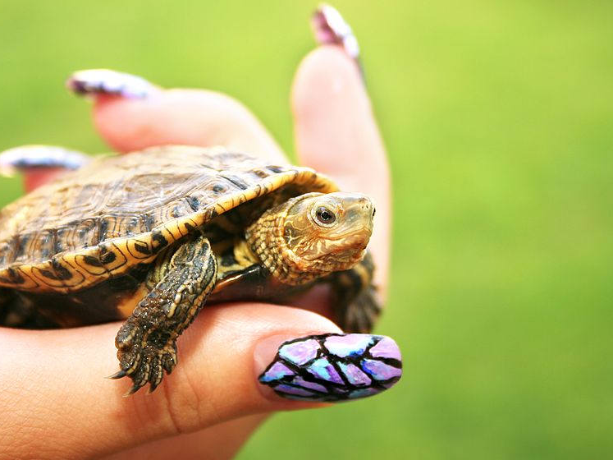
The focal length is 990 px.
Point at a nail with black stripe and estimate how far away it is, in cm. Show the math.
Position in the image: (334, 368)
Opposite edges: (258, 378), (401, 361)
Span in pixels = √((401 - 258)² + (378 - 361)²) = 144 px
True span ≈ 2.1 cm
Distance from the camera = focal length · true span / span in pixels = 990 · 2.1 / 144 = 14.4 cm
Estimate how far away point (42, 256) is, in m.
0.155
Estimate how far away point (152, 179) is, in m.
0.158
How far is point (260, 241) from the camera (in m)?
0.157
